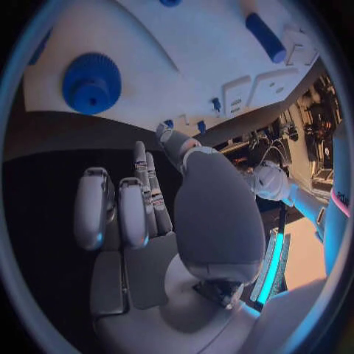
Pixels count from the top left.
The 3D distance between the surface at (x=88, y=125) and the board at (x=200, y=66) comes to 17.7 cm.
In this image, the depth of the board at (x=200, y=66) is roughly 8.9 cm.
The surface at (x=231, y=99) appears at a camera distance of 15.6 cm.
The range from the camera to the surface at (x=180, y=86) is 11.7 cm.
The distance from the camera to the surface at (x=136, y=71) is 7.6 cm.
The real-world distance between the surface at (x=175, y=103) and the surface at (x=231, y=99) is approximately 11.2 cm.
The depth of the surface at (x=175, y=103) is 15.0 cm.
The camera is separated from the surface at (x=148, y=106) by 13.6 cm.
